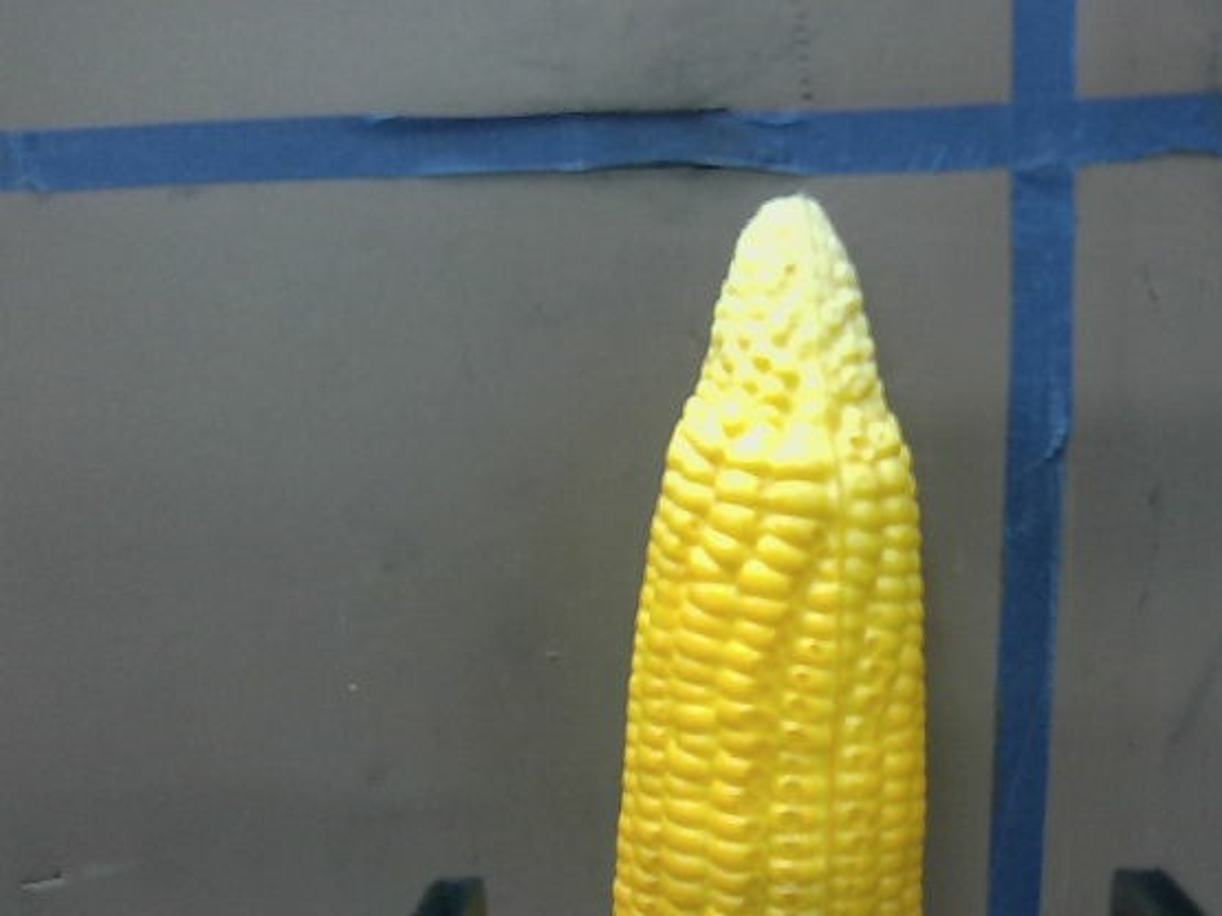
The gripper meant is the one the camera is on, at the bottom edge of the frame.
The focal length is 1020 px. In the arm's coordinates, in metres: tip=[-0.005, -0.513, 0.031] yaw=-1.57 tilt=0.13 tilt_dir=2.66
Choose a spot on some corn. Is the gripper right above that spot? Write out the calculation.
Corn: pixel (771, 835)
Where the gripper would land: (789, 897)
Error right in the picture ~ -0.003 m
Error up in the picture ~ 0.018 m
Picture right, in the arm's axes = (cos(yaw), sin(yaw)) = (cos(-1.57), sin(-1.57)) = (0.001, -1.000)
Picture up, in the arm's axes = (-sin(yaw), cos(yaw)) = (1.000, 0.001)
Move = error right * picture right + error up * picture up = -0.003 * (0.001, -1.000) + 0.018 * (1.000, 0.001) = (0.018, 0.003) m
Target = tip + move = (-0.005, -0.513) + (0.018, 0.003) = (0.013, -0.510) m
Length of the move = sqrt(0.018**2 + 0.003**2) = 0.018 m
Lined up (within 0.02 m)? 0.018 < 0.02, so yes
